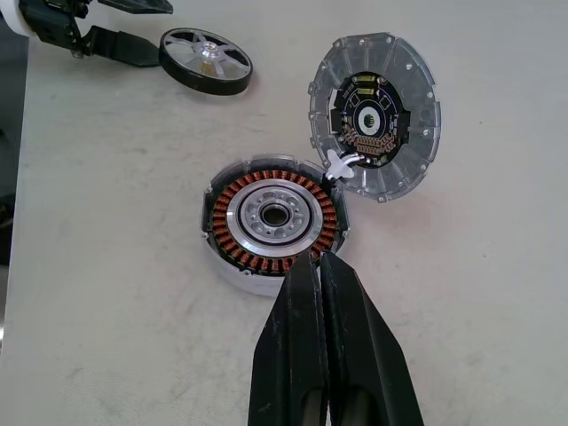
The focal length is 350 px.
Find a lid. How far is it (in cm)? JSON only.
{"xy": [374, 104], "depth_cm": 18.9}
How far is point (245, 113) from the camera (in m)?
0.314
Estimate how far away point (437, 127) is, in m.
0.160
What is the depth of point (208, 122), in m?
0.301
